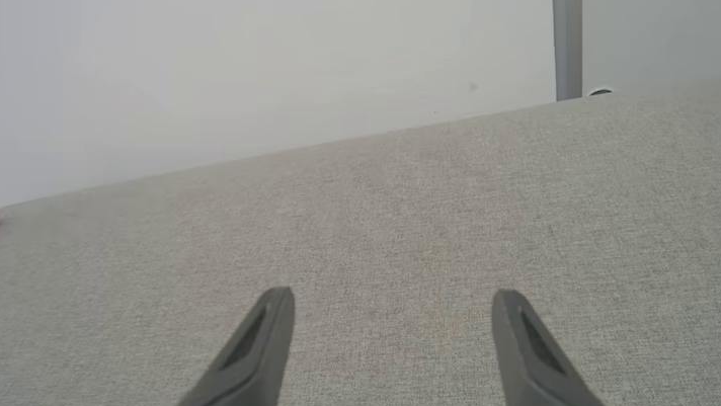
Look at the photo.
Range to point x=52, y=358?
Options: 0.082 m | 0.294 m | 0.156 m | 0.044 m
Answer: 0.294 m
Please report the distance between the lens and point x=705, y=109.
Options: 0.354 m | 0.512 m | 1.068 m | 0.739 m
Answer: 0.354 m
Give me the range from the camera to point x=422, y=252.
Options: 0.130 m | 0.060 m | 0.283 m | 0.028 m
Answer: 0.283 m
Point x=65, y=379 closer than point x=493, y=81?
Options: No | Yes
Answer: Yes
How far back from point x=710, y=88 is point x=479, y=47 along the optical axis?
Options: 0.124 m | 0.222 m
Answer: 0.222 m
Roughly how far is point x=52, y=358 from point x=479, y=47 in the actual scene?
Options: 1.044 m | 0.531 m
Answer: 0.531 m
Calculate the distance from point x=65, y=379 to point x=710, y=88.
Options: 0.493 m | 0.242 m | 1.001 m | 2.035 m
Answer: 0.493 m
